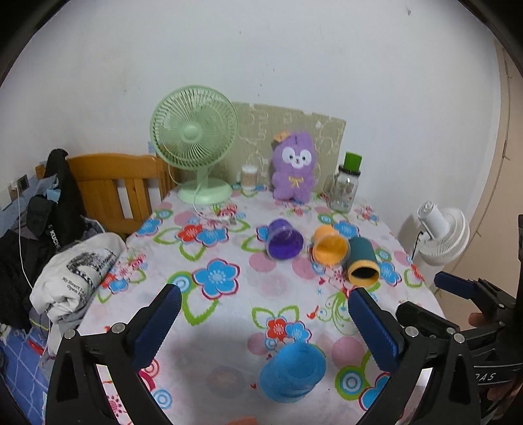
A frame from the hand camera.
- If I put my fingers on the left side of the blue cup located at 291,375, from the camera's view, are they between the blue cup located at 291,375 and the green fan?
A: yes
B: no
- A: yes
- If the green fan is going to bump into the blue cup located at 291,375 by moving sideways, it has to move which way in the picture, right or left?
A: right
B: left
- A: right
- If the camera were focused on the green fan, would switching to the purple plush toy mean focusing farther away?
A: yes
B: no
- A: yes
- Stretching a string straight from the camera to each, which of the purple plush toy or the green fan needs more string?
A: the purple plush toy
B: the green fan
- A: the purple plush toy
